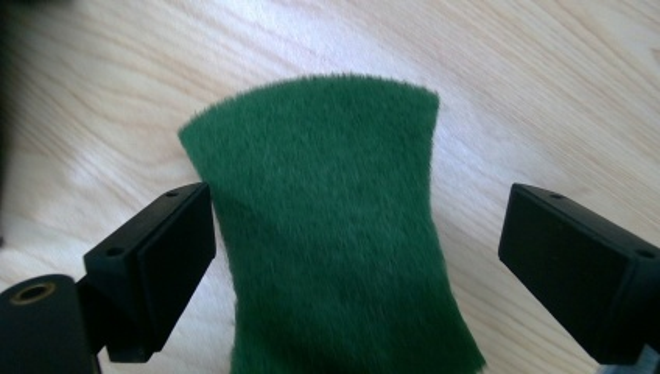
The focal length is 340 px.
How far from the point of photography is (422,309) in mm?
101

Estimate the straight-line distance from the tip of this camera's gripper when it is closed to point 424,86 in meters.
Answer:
0.054

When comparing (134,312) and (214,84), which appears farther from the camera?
(214,84)

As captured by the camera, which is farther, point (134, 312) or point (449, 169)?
point (449, 169)

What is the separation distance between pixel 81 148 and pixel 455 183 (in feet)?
0.448

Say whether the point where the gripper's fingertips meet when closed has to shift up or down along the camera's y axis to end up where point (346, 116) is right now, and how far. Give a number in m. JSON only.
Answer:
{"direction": "up", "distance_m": 0.028}

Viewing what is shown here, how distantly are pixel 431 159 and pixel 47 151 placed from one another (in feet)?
0.454

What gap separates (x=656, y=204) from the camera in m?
0.135

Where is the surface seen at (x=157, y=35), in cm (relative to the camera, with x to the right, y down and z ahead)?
(-6.2, -5.5, 12.1)

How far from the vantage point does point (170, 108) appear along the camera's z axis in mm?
121

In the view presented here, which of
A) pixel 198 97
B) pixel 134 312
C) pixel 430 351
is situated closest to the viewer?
pixel 134 312

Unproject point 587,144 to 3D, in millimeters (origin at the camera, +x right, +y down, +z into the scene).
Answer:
(102, -17, 133)

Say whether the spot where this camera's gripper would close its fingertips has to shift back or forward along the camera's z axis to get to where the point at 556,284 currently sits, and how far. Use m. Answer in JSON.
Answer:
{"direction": "back", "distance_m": 0.036}

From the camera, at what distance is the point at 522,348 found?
130mm

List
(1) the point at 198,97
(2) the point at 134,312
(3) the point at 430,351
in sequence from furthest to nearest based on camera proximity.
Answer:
1. (1) the point at 198,97
2. (3) the point at 430,351
3. (2) the point at 134,312

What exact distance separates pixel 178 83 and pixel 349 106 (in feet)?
0.210

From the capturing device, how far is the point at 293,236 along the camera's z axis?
3.93 inches

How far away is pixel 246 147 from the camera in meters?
0.101

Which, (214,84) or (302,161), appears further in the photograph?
(214,84)

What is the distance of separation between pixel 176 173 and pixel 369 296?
0.079 meters

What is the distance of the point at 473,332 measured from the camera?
0.129 m

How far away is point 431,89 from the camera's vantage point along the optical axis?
128mm

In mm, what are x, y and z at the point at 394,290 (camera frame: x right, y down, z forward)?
(19, 31, 101)

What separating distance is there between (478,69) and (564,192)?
5.9 centimetres

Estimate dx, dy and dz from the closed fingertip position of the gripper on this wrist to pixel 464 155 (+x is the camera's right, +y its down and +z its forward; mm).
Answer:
(43, -19, 17)

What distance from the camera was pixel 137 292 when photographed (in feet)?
0.201
